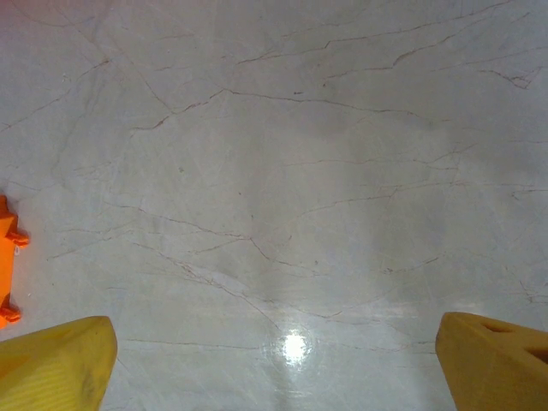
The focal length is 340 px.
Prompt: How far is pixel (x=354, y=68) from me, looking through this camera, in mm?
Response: The depth is 169 mm.

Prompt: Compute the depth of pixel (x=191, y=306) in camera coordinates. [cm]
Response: About 21.5 cm.

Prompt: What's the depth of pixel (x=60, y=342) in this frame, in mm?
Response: 73 mm from the camera.

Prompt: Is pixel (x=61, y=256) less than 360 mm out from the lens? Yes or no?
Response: Yes

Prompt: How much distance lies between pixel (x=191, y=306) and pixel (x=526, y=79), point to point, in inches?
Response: Around 8.5 in.

